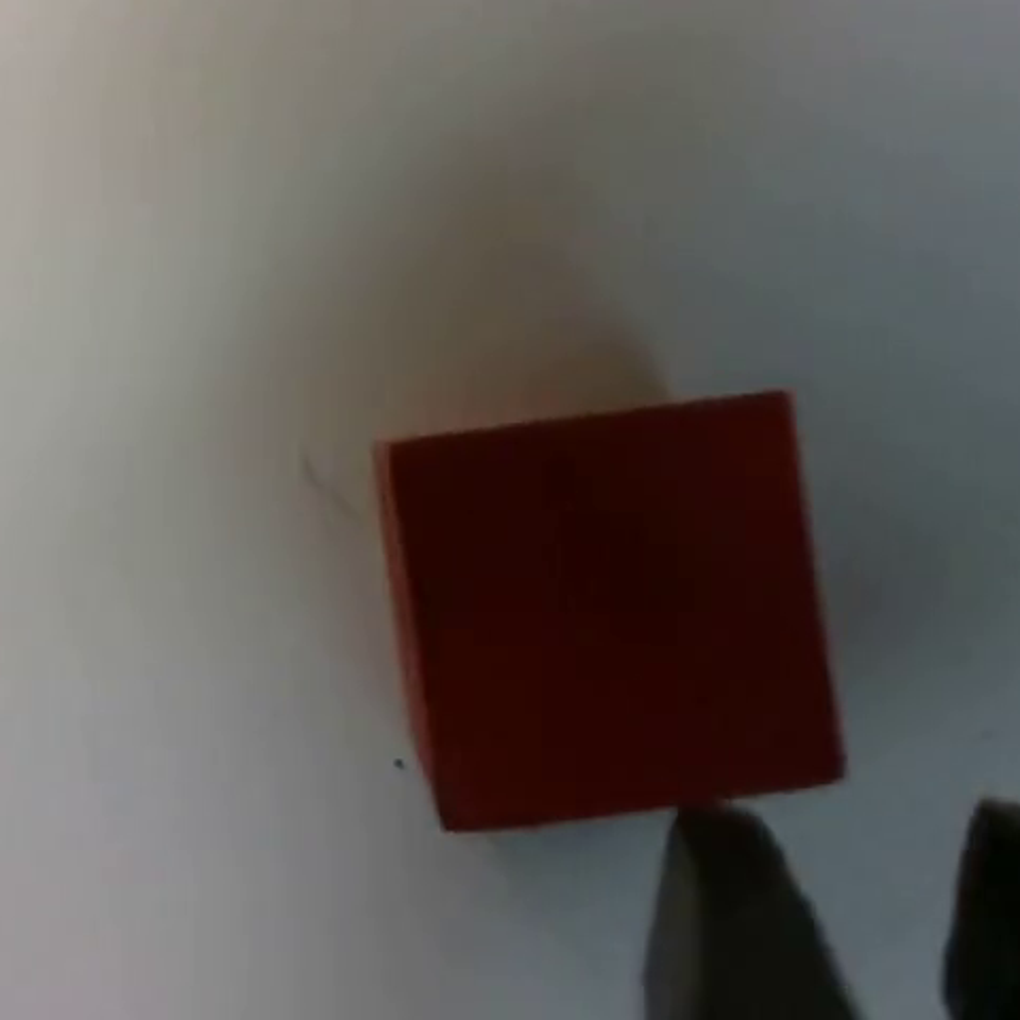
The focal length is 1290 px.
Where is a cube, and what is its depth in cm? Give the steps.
Position in the image: (610, 606)
Endpoints: (581, 416), (637, 810)
Apparent size = sqrt((637 - 581)^2 + (810 - 416)^2) = 398 px
Physical size: about 4.5 cm
Distance = focal length * physical size / apparent size = 1290 * 4.5 / 398 = 14.6 cm
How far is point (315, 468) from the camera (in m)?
0.194
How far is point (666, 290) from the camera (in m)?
0.195
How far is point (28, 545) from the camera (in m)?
0.192
